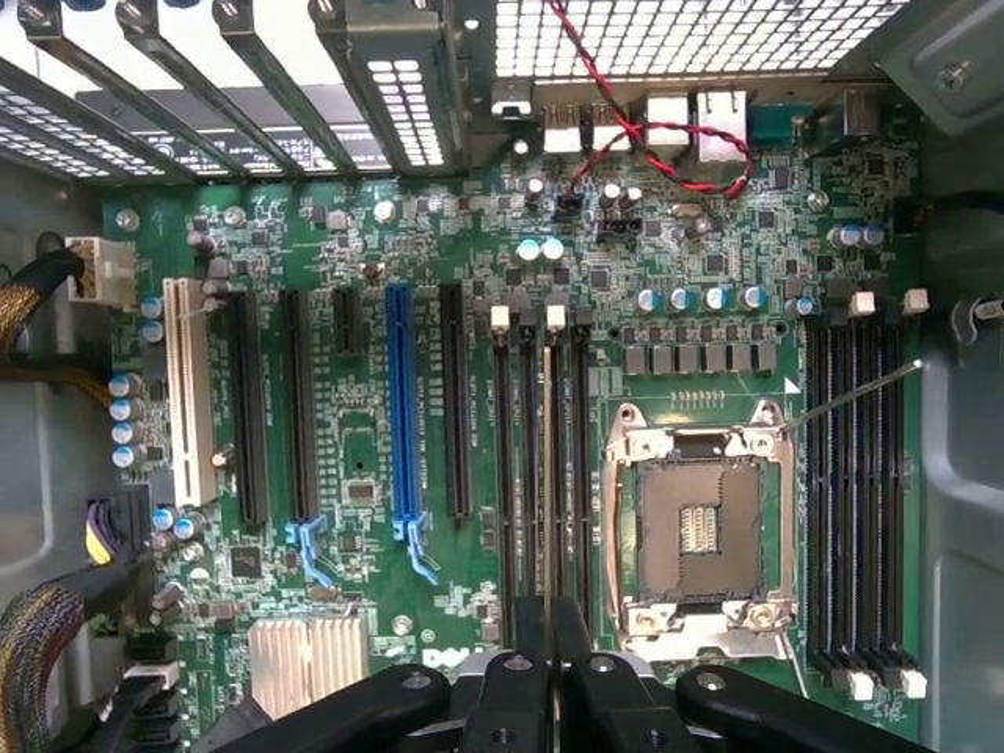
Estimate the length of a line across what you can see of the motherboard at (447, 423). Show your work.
Real size ≈ 31.7 cm
Edges: (117, 424), (918, 422)
Size in pixels = sqrt((918 - 117)^2 + (424 - 422)^2) = 801 px
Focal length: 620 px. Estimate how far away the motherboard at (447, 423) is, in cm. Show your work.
Depth = focal length * real size / size in pixels = 620 * 31.7 / 801 = 24.5 cm
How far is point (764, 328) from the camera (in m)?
0.245
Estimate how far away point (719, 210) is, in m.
0.243
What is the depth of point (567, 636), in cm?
11.6
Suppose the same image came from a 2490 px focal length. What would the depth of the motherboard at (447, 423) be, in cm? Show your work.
Depth = focal length * real size / size in pixels = 2490 * 31.7 / 801 = 98.5 cm
